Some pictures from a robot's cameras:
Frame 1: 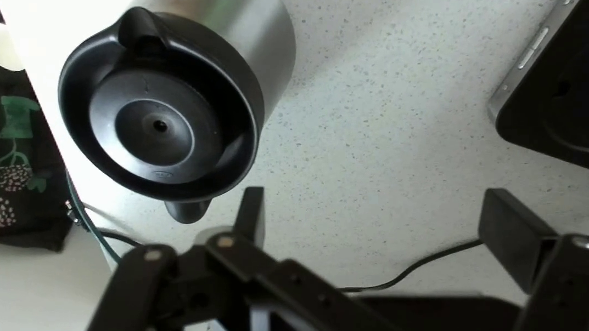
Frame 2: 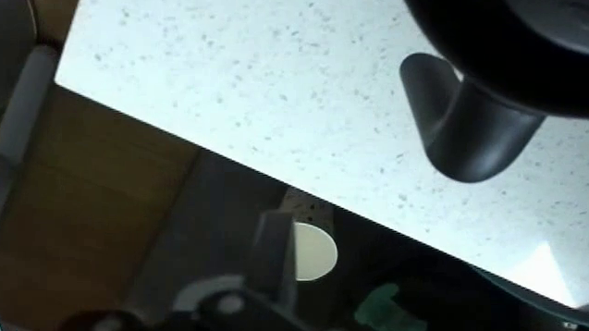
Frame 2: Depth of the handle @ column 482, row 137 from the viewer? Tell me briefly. 0.213 m from the camera.
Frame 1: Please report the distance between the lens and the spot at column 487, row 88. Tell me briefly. Roughly 0.410 m.
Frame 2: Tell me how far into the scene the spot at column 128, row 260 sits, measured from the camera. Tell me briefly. Estimated at 1.704 m.
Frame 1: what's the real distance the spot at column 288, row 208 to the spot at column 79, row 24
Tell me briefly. About 0.318 m apart.
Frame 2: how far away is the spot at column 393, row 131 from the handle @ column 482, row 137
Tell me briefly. Just about 0.185 m.
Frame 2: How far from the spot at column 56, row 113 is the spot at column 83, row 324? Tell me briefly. Roughly 1.469 m.
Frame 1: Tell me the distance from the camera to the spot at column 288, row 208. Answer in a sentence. The depth is 0.535 m.
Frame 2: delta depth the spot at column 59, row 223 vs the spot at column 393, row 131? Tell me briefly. 1.258 m farther.
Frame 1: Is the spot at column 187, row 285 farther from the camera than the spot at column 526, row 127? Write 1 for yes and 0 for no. 0
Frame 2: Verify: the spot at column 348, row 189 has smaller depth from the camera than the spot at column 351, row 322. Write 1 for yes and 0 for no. 1
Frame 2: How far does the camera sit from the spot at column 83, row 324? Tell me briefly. Roughly 0.109 m from the viewpoint.
